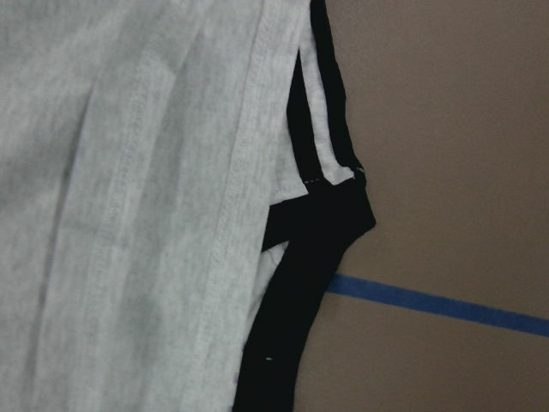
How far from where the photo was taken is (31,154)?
0.161 meters

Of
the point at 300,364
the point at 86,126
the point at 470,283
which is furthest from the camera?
the point at 470,283

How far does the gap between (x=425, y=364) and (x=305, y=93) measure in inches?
6.13

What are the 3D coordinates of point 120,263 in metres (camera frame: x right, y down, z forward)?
(-0.066, 0.025, 0.170)

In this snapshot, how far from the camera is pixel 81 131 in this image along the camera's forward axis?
166mm

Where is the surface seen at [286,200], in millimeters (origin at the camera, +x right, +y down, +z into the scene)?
(5, -2, 190)

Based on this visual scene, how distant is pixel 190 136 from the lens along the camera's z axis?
7.05 inches

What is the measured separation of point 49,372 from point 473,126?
24.0 centimetres

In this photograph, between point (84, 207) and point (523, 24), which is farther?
point (523, 24)

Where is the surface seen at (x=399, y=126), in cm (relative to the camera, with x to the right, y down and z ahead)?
(6.5, -4.1, 20.6)

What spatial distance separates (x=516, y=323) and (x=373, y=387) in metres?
0.096

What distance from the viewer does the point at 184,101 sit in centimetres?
17.8

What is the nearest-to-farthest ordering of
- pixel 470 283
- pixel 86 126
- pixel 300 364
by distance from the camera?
pixel 86 126
pixel 300 364
pixel 470 283

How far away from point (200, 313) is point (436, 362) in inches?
5.16

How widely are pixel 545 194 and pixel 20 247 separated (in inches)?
10.83

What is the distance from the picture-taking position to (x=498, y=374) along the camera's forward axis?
0.226 metres

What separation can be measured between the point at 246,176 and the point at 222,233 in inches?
1.13

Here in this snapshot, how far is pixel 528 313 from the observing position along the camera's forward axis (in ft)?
0.759

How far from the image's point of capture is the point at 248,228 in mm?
186

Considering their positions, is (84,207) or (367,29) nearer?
(84,207)

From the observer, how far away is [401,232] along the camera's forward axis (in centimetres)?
20.8

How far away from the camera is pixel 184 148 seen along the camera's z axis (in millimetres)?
179
